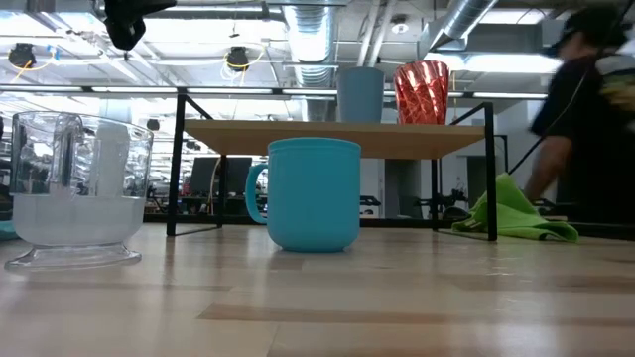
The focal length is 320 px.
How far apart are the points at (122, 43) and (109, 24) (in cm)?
2.6
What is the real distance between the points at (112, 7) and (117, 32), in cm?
3.0
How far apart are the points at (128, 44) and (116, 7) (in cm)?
5.0
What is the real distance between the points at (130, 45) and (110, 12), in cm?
4.7
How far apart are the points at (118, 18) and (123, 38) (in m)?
0.03
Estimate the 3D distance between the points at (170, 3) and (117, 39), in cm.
9.6
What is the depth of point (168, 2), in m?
0.42
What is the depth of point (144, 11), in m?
0.42
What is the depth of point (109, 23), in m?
0.44
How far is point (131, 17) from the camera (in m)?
0.43
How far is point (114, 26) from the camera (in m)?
0.44
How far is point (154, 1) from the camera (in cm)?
42.5
